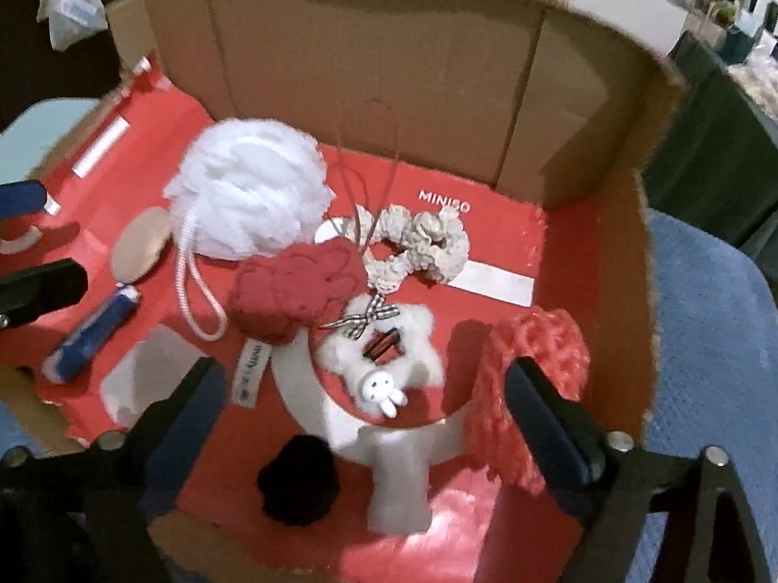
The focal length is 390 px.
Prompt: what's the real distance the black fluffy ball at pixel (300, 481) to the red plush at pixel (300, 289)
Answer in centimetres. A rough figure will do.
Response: Close to 9 cm.

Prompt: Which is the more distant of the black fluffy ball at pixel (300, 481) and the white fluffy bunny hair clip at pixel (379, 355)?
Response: The white fluffy bunny hair clip, it's more distant.

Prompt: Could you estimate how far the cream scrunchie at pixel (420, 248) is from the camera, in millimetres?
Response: 203 mm, roughly.

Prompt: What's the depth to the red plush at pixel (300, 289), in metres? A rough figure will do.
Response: Roughly 0.18 m from the viewpoint.

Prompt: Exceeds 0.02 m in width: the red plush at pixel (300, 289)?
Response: Yes

